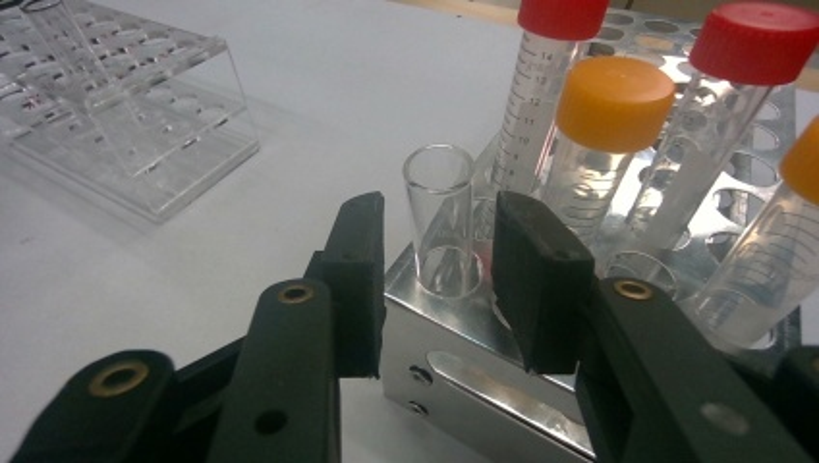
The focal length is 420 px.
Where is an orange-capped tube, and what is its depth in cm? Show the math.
Position in the image: (615, 103)
Edges: (556, 115), (628, 160)
Apparent span = √((628 - 556)² + (160 - 115)²) = 85 px
True span ≈ 1.7 cm
Depth = focal length × true span / apparent span = 420 × 1.7 / 85 = 8.4 cm
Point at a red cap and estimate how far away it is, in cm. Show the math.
Position in the image: (564, 20)
Edges: (518, 20), (601, 20)
Apparent span = 601 - 518 = 83 px
True span ≈ 2.0 cm
Depth = focal length × true span / apparent span = 420 × 2.0 / 83 = 10.1 cm
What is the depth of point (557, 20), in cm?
10.1
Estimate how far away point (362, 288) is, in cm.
7.5
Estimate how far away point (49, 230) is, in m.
0.23
